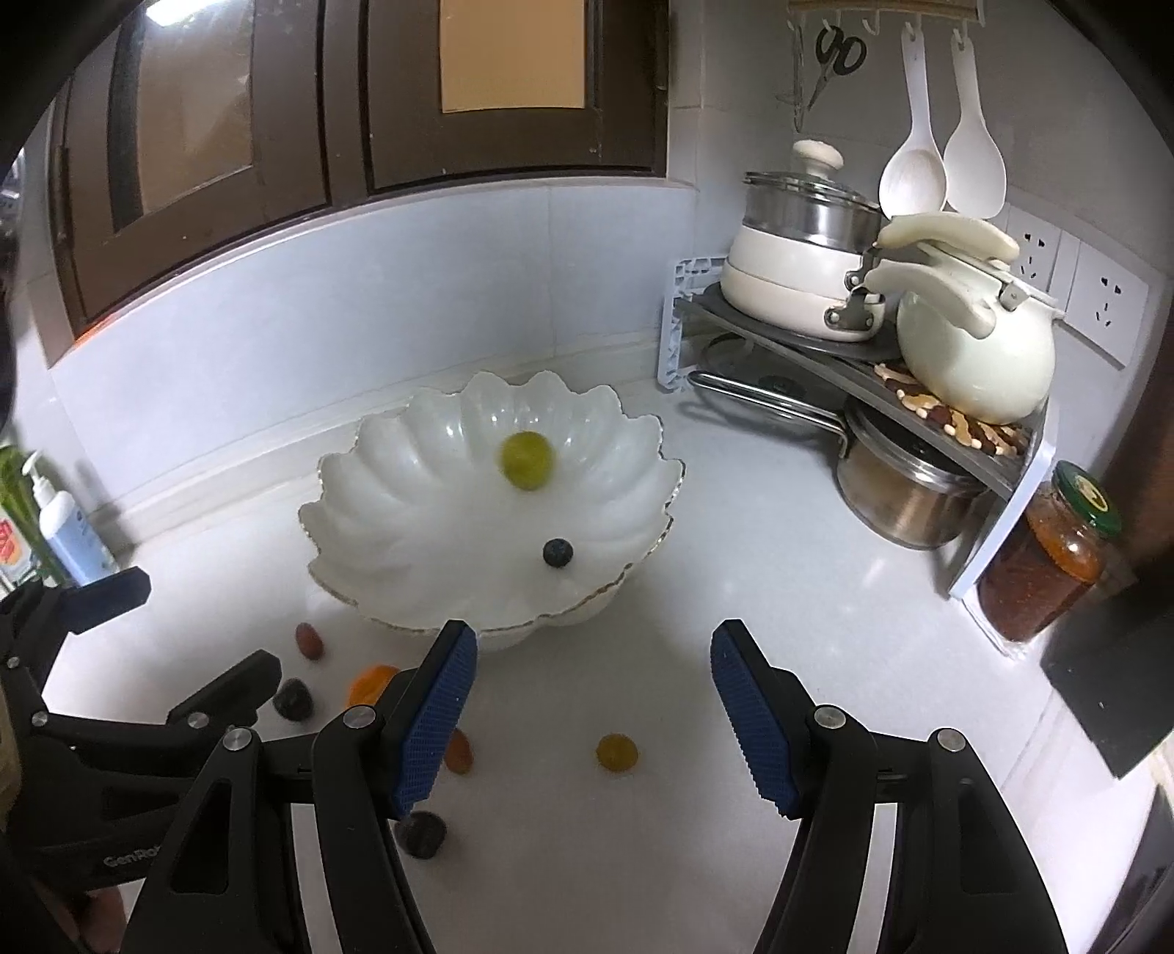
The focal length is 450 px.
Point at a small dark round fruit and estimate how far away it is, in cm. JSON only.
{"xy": [422, 833], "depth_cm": 17.4}
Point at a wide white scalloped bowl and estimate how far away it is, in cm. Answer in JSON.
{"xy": [422, 534], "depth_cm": 35.0}
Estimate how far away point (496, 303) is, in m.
0.430
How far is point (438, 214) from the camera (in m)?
0.342
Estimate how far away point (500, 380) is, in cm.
41.6
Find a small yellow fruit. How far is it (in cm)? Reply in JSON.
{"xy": [527, 455], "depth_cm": 37.7}
